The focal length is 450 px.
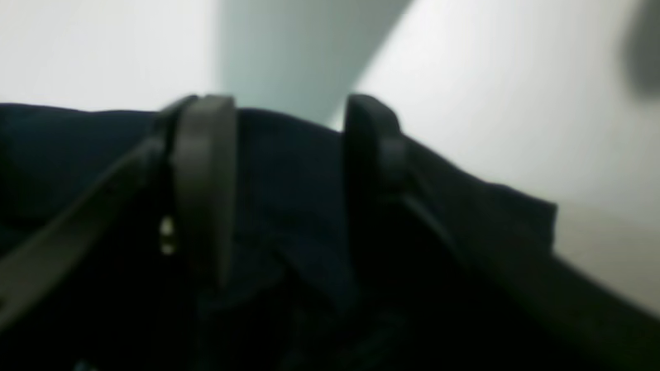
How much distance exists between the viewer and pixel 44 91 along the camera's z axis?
223mm

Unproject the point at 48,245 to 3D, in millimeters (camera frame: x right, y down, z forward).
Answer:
(-42, 9, 65)

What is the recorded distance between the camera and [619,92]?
24.3 centimetres

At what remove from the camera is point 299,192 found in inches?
7.38

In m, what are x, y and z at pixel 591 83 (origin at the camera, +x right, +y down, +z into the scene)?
(0.132, -0.053, 0.242)

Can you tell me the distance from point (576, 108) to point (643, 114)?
0.03 metres

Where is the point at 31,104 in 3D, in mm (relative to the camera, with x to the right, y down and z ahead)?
(-158, -42, 222)

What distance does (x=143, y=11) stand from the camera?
232 millimetres

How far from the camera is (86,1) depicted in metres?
0.23

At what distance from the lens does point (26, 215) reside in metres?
0.18

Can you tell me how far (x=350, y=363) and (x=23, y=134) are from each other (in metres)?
0.17

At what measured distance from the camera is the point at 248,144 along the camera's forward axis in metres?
0.19

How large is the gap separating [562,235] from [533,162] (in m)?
0.04

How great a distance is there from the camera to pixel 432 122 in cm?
23.4

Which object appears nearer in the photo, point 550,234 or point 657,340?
point 657,340

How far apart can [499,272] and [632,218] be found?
209mm

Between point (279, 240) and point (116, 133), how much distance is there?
0.291ft

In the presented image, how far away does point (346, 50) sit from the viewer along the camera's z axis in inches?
9.29

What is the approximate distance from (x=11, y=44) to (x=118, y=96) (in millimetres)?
69

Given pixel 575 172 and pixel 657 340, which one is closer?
pixel 657 340

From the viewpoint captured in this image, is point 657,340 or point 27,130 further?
point 27,130
